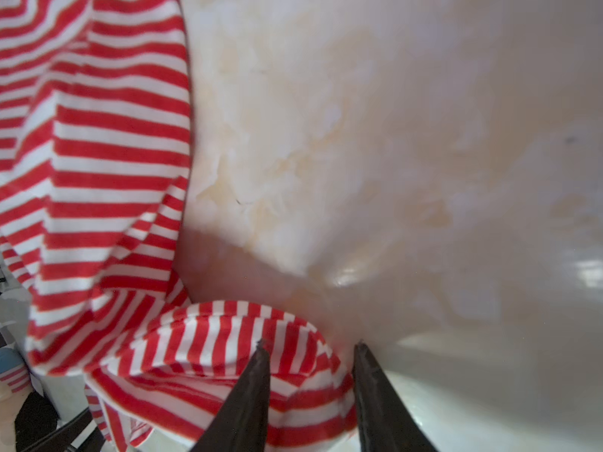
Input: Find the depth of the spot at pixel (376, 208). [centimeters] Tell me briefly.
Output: Roughly 7.9 centimetres from the viewpoint.
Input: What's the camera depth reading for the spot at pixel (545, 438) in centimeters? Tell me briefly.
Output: 7.5 centimetres.
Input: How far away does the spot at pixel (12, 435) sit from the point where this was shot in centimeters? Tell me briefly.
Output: It's roughly 40.2 centimetres from the lens.
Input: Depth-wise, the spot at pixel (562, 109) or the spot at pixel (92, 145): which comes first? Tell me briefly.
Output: The spot at pixel (562, 109) is closest.
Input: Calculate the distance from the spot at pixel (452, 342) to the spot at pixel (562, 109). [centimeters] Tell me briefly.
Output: roughly 6.5 centimetres
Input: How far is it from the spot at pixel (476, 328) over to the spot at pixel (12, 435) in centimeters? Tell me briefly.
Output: Best guess: 63.3 centimetres.
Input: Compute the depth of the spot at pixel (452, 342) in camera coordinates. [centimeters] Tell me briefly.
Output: Around 8.0 centimetres.
